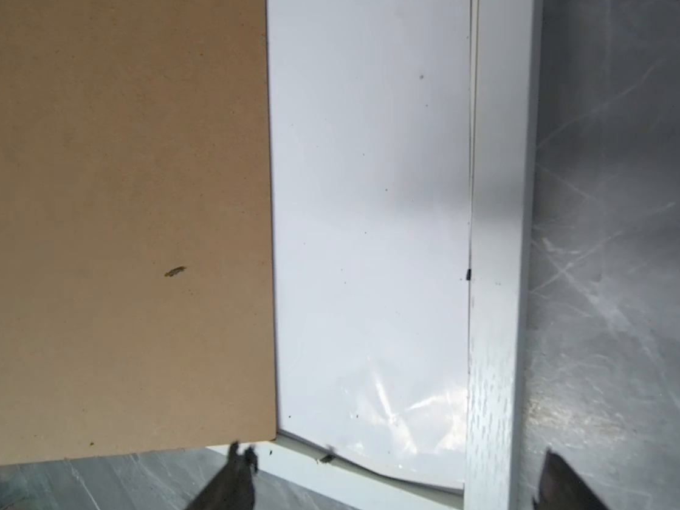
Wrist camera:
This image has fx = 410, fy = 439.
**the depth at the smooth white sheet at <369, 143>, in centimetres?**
18.7 cm.

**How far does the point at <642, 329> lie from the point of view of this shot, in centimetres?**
14.2 cm.

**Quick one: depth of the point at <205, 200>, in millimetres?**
209 mm.

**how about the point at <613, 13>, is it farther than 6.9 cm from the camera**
Yes.

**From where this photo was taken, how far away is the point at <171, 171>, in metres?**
0.203 m.

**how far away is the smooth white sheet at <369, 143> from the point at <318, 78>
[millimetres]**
40 mm.

